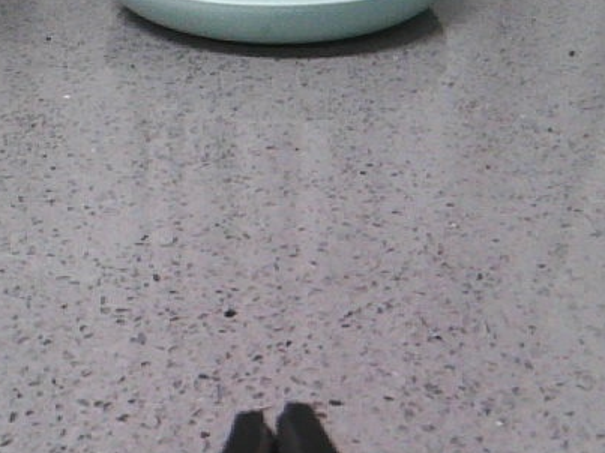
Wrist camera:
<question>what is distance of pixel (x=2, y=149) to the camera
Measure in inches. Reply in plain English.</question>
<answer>Roughly 11.0 inches.</answer>
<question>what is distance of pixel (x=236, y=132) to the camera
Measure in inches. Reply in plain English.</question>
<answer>Roughly 11.6 inches.</answer>
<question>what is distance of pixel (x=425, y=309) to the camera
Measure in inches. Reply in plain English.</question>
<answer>Roughly 8.2 inches.</answer>
